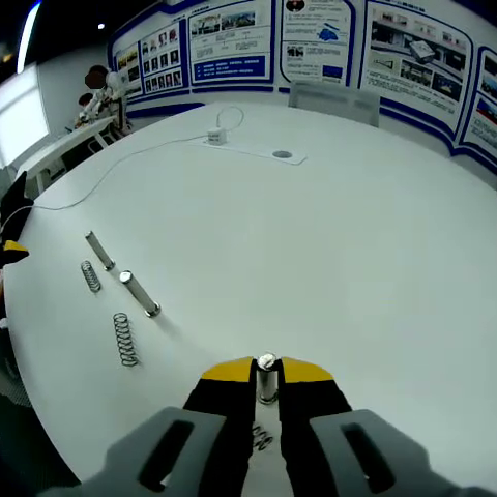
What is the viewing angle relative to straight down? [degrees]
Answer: 43°
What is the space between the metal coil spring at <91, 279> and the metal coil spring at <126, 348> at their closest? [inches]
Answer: 2.0 inches
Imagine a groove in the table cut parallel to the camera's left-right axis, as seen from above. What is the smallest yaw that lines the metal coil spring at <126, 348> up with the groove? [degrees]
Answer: 64°
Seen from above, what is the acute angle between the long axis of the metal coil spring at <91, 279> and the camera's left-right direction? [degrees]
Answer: 40°
